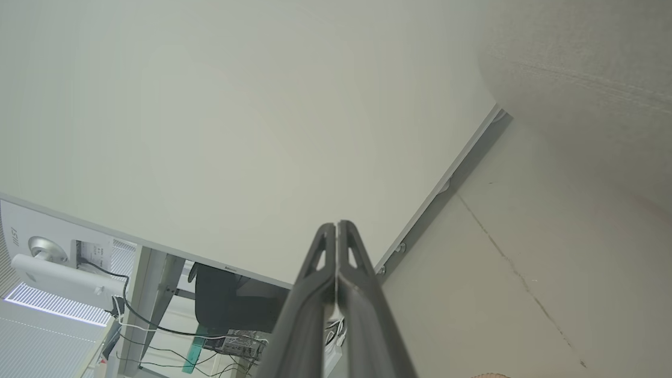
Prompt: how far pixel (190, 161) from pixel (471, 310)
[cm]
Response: 70.0 cm.

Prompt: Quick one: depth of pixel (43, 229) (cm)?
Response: 92.0 cm.

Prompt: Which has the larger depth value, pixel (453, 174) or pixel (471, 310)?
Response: Pixel (453, 174).

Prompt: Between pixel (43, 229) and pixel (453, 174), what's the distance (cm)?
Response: 129.2 cm.

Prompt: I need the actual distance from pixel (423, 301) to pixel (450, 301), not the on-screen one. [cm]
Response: 9.9 cm.

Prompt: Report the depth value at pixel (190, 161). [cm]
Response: 68.4 cm.

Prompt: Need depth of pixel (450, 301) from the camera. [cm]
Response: 67.6 cm.

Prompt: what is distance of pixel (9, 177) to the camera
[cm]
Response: 67.1 cm.

